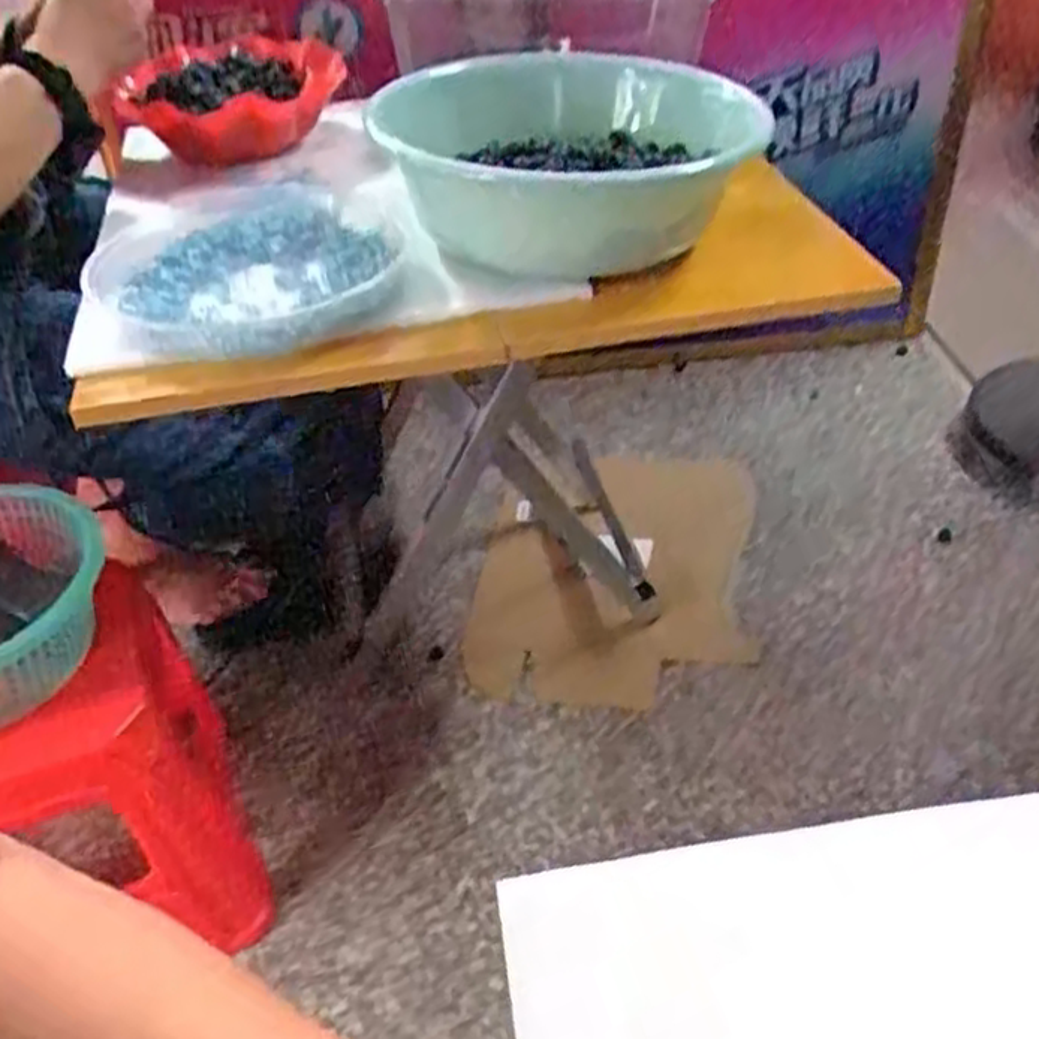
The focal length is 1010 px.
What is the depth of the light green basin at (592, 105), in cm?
84.8
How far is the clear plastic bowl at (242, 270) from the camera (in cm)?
80.4
